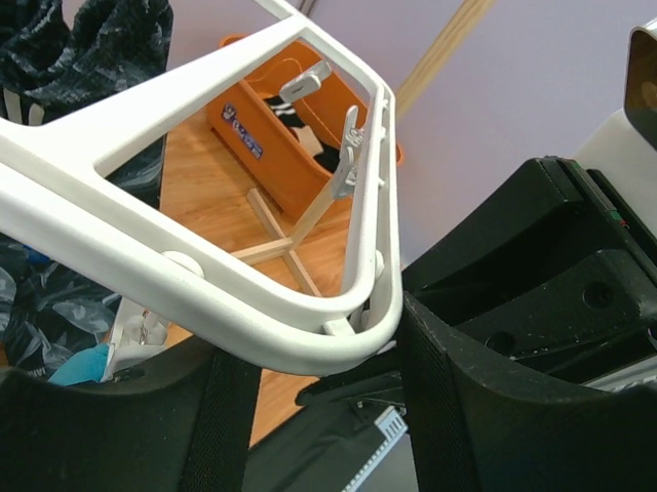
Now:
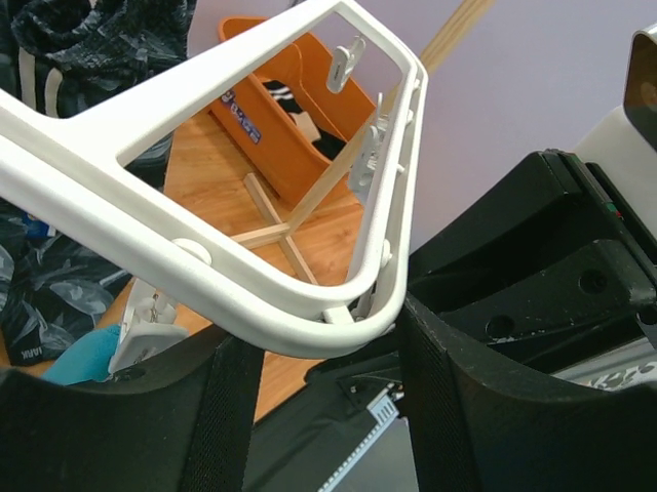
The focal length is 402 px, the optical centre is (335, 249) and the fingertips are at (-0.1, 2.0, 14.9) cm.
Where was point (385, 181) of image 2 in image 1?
[368, 195]
